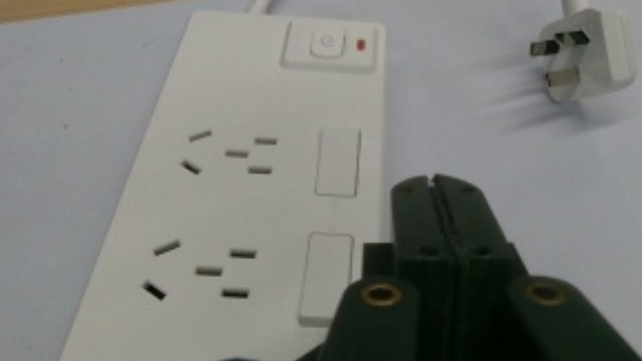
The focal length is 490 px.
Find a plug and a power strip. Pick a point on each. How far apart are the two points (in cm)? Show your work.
Plug: pixel (587, 41), depth ≈ 20.0 cm
Power strip: pixel (248, 217), depth ≈ 15.7 cm
Gap in the image plane ≈ 14.7 cm
Depth gap = 20.0 − 15.7 = 4.3 cm
Straight-line distance = √(gap in the image plane² + depth gap²) = √(14.7² + 4.3²) = 15.3 cm
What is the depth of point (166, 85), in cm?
18.7
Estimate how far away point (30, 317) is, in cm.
15.9
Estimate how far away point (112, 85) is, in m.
0.215
